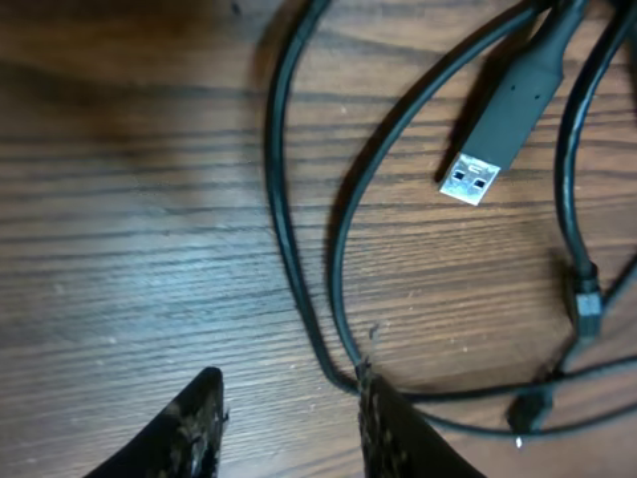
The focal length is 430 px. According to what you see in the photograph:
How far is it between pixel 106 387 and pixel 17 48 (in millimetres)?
99

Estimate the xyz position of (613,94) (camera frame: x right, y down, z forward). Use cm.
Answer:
(8.3, -4.0, 12.4)

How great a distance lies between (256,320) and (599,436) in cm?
24.2

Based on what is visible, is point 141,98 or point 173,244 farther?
point 173,244

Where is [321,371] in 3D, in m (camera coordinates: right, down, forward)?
(0.001, 0.048, 0.156)

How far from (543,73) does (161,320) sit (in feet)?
0.39

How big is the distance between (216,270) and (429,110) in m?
0.07

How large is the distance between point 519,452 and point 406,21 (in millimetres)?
240

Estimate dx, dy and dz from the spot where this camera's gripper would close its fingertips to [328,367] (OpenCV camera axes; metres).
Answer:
(0.009, 0.012, 0.059)

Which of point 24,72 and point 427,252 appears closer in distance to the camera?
point 24,72

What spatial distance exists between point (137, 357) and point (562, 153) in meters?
0.13

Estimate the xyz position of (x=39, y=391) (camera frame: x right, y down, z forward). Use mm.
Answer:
(-85, 46, 126)

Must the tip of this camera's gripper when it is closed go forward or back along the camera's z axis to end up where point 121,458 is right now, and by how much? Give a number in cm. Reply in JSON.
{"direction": "back", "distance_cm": 3.8}

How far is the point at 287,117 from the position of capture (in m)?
0.10

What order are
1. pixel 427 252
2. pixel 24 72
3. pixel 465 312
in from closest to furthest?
pixel 24 72
pixel 427 252
pixel 465 312

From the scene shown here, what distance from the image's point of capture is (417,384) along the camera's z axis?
17.8cm

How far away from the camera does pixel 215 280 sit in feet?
0.40

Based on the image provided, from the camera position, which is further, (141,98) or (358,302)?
(358,302)

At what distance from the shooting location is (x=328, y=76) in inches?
3.87

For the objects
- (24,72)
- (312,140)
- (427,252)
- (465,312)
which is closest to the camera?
(24,72)

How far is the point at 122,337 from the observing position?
12.3 cm

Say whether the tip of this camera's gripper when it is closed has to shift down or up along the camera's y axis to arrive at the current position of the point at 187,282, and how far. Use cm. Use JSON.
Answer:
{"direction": "up", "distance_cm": 2.2}

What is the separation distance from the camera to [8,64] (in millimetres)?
79

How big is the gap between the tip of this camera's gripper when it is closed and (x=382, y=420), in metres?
0.03

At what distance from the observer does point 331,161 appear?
110mm

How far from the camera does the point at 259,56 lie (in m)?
0.09

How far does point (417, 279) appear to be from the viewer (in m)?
0.14
